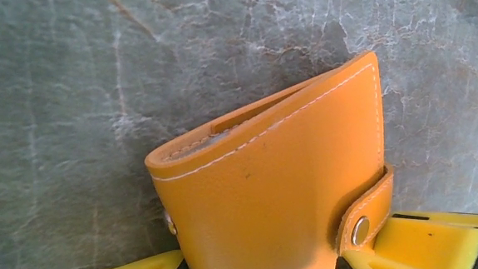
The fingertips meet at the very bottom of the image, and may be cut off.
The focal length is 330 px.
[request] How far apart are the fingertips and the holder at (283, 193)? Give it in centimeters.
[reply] 2.4 cm
